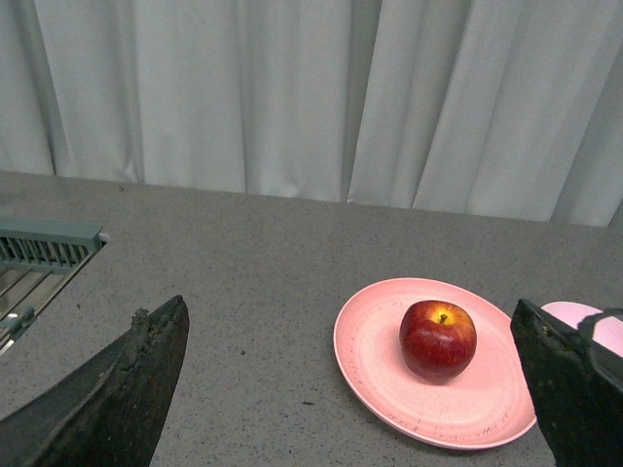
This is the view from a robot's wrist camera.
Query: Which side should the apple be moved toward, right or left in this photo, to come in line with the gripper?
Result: left
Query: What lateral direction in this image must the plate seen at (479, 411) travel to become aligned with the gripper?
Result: left
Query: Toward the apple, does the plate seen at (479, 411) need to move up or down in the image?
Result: up
